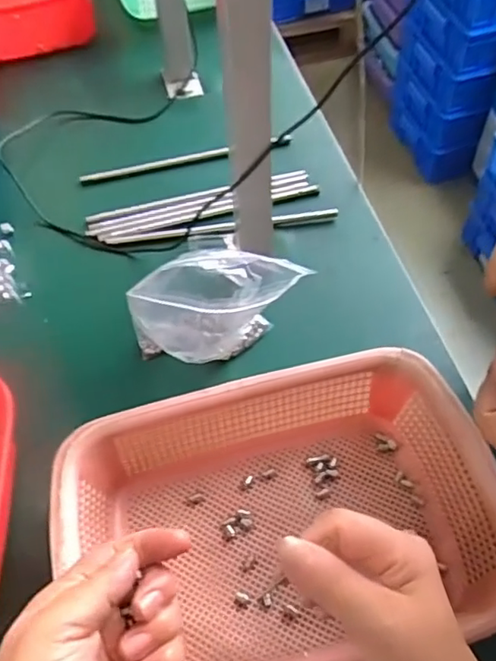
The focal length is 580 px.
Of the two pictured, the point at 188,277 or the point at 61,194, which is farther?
the point at 61,194

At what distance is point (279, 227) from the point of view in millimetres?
665

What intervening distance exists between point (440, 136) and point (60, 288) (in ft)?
4.942

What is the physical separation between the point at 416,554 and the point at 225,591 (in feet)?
0.643

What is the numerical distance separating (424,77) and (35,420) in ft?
5.443

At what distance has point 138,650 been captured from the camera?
0.277 metres

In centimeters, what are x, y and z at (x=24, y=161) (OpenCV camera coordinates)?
(-24.7, -18.3, 69.8)

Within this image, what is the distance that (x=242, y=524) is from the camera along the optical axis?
44.3cm

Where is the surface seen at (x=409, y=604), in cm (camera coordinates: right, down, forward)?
(7.6, 13.0, 25.8)

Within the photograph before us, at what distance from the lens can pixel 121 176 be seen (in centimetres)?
69.3

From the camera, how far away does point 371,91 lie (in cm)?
235.8

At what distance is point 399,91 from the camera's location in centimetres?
202.4

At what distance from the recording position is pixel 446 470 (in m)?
0.426

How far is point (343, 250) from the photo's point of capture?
62.8 centimetres

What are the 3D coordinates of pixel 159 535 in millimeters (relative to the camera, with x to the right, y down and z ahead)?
(-48, 111, 305)

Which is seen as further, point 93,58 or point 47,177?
point 93,58

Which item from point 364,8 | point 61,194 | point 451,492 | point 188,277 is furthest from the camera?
point 364,8

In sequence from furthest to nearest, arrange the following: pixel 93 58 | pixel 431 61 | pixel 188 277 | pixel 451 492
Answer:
pixel 431 61 > pixel 93 58 > pixel 188 277 > pixel 451 492

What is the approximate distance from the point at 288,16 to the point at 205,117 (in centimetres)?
178.5

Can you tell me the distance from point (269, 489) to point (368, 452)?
89 mm

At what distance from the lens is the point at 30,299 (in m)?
0.602

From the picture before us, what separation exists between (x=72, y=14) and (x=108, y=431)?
64.8cm

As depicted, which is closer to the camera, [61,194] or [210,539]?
[210,539]
